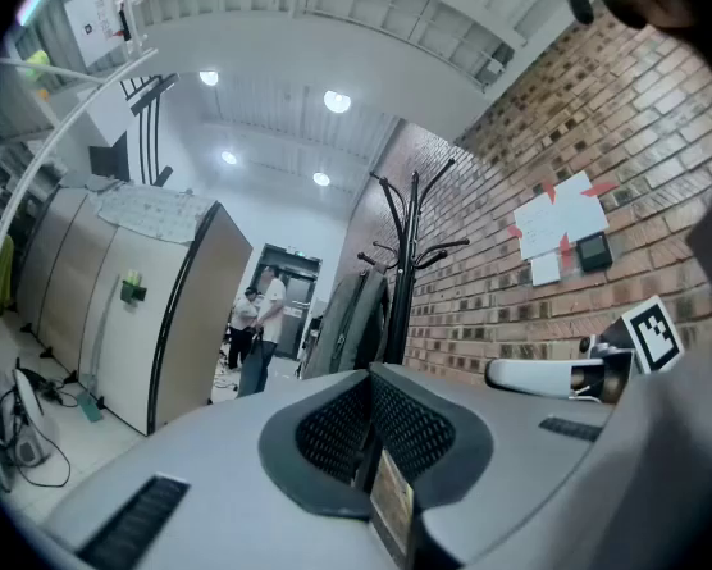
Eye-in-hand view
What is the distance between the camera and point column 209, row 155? I'd estimate 377.3 cm.
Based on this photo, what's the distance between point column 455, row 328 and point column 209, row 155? Looks like 632.2 cm.
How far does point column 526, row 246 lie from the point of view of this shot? 47.5 cm from the camera.
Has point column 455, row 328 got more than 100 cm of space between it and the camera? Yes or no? no
